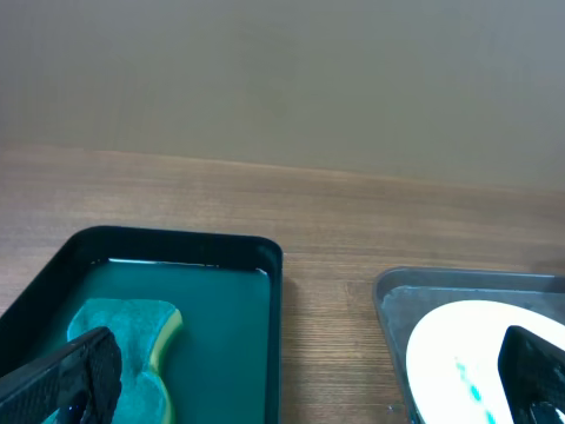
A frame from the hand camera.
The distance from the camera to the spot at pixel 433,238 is 0.469 m.
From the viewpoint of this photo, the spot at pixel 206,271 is 0.375 m away.
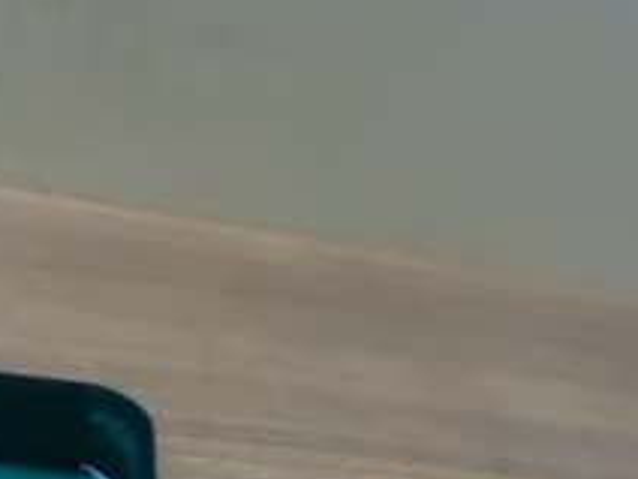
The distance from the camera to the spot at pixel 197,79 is 0.579 m.
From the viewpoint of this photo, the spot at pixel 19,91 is 0.566 m away.
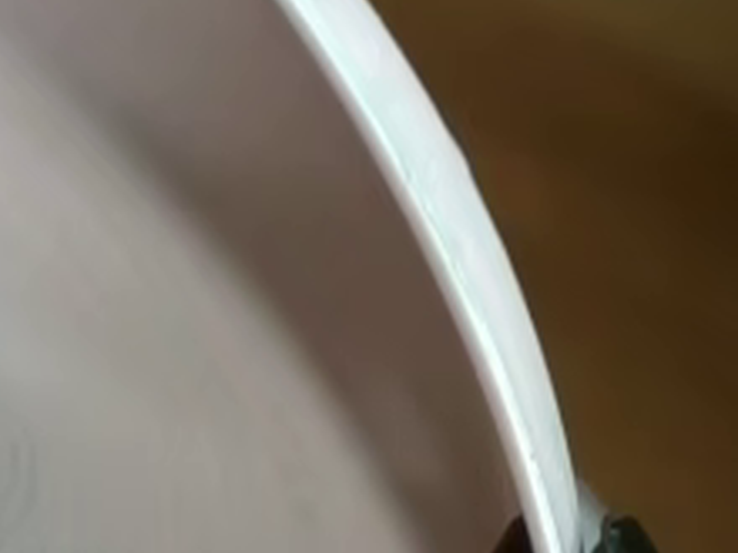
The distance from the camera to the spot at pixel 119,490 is 0.139 m.
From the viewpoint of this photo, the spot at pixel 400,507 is 0.113 m away.
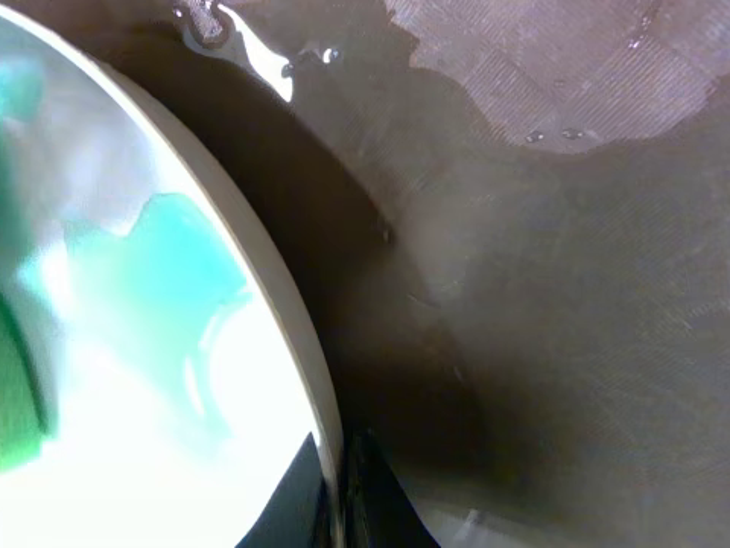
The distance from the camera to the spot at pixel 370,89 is 0.079 m.
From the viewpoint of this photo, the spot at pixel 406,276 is 0.084 m away.
